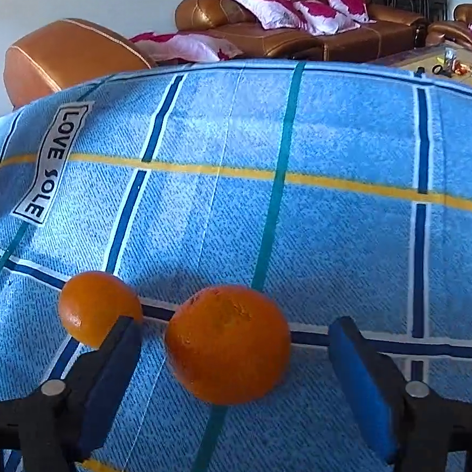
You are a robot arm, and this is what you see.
Input: distance camera the blue checked cloth
Use centimetres.
Output: Estimated at 15.3 centimeters.
Input: Teleop here, how wide is the big orange at pixel column 227, row 338 so I can set the jaws (centimetres)?
Output: About 4.4 centimeters across.
Input: How far do you reckon the big orange at pixel column 227, row 338 is from the blue checked cloth at pixel column 406, row 204 (centimetres)?
Output: About 11.4 centimeters, straight-line.
Input: depth from camera for the big orange at pixel column 227, row 338
Use centimetres.
Output: Depth: 10.5 centimeters.
